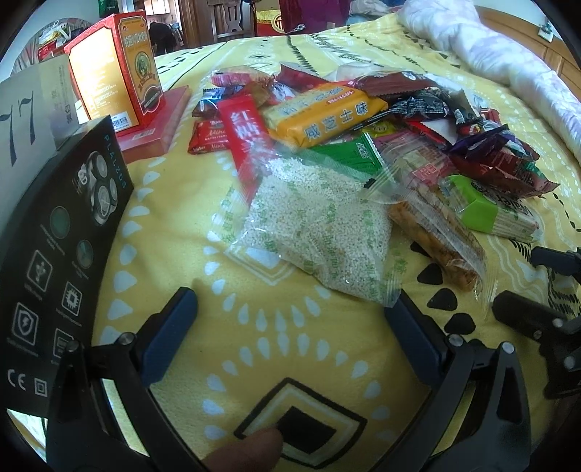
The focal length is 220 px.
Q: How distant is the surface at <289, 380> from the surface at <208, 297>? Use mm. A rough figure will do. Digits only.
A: 53
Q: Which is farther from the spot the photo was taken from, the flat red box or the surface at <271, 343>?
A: flat red box
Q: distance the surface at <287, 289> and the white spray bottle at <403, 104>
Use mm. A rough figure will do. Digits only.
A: not visible
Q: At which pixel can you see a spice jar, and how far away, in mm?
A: not in view
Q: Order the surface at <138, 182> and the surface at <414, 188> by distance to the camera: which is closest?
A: surface at <414, 188>
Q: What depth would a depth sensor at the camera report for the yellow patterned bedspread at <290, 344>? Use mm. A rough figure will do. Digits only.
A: 84
